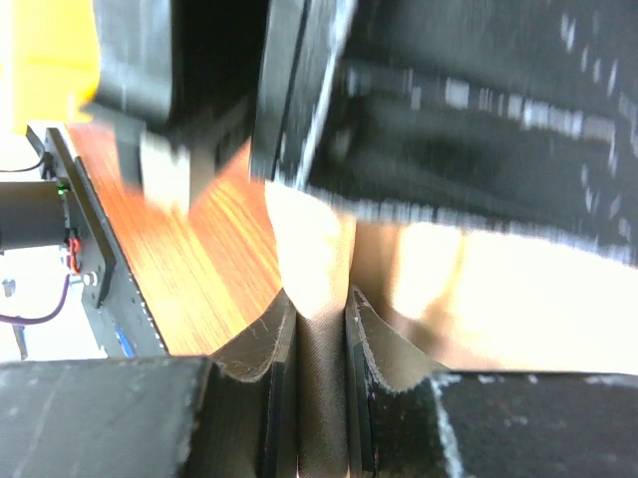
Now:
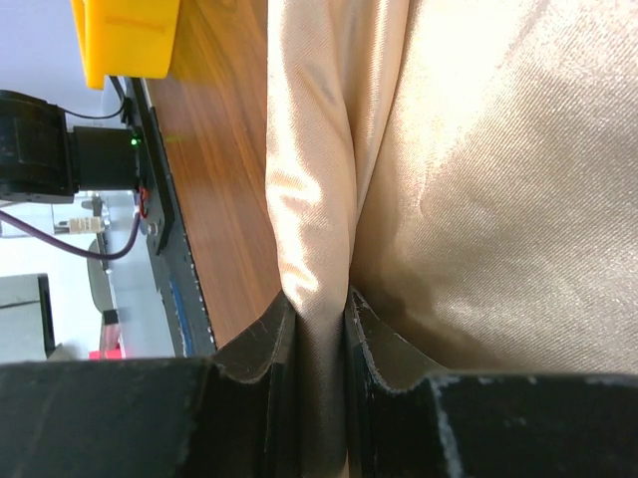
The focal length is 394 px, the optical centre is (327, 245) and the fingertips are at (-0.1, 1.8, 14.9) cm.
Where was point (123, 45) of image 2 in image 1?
[49, 86]
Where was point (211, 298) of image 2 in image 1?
[170, 329]
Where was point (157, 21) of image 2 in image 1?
[83, 62]
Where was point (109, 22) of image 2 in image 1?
[33, 62]
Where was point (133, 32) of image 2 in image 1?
[59, 73]
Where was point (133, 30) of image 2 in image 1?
[59, 71]
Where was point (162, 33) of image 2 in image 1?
[89, 73]
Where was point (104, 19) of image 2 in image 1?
[27, 59]
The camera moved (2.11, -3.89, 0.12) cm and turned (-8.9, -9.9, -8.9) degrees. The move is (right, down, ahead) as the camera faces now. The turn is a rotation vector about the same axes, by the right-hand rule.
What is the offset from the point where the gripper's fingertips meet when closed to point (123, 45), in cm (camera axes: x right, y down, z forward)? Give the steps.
Same point in image 1: (49, 86)
Lens distortion: small
Corrected for the turn = (49, 86) rotated by (8.9, 9.9, 8.9) degrees = (154, -7)
Parallax in y = -7 - 45 = -52 px
Pixels from centre = -7 - 245 = -252 px
Depth = (focal length × move down - pixels from centre × move ahead) / parallax = (394 × (-3.89) - (-252) × 0.12) / (-52) = (-1532.66 - (-30.24)) / (-52) = -1502.42 / (-52) = 28.9 cm
Right of the camera ≈ -15.3 cm
Down from the camera ≈ -15.0 cm
From the fingertips = (right, down, depth) - fingertips = (-15.3, -15.0, 28.9) - (-0.1, 1.8, 14.9) = (-15.2, -16.8, 14.0) cm
Between the fingers? no
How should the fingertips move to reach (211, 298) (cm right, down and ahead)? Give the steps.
Same point in image 1: (170, 329)
Lens distortion: small
Corrected for the turn = (170, 329) rotated by (8.9, 9.9, 8.9) degrees = (241, 246)
Parallax in y = 246 - 298 = -52 px
Pixels from centre = 246 - 245 = 1 px
Depth = (focal length × move down - pixels from centre × move ahead) / parallax = (394 × (-3.89) - 1 × 0.12) / (-52) = (-1532.66 - 0.12) / (-52) = -1532.78 / (-52) = 29.5 cm
Right of the camera = (x - centre x) × depth / focal length = (211 - 327) × 29.5 / 394 = -8.7 cm
Down from the camera = (y - centre y) × depth / focal length = (298 - 245) × 29.5 / 394 = 4.0 cm
From the fingertips = (right, down, depth) - fingertips = (-8.7, 4.0, 29.5) - (-0.1, 1.8, 14.9) = (-8.6, 2.2, 14.6) cm
Between the fingers? no
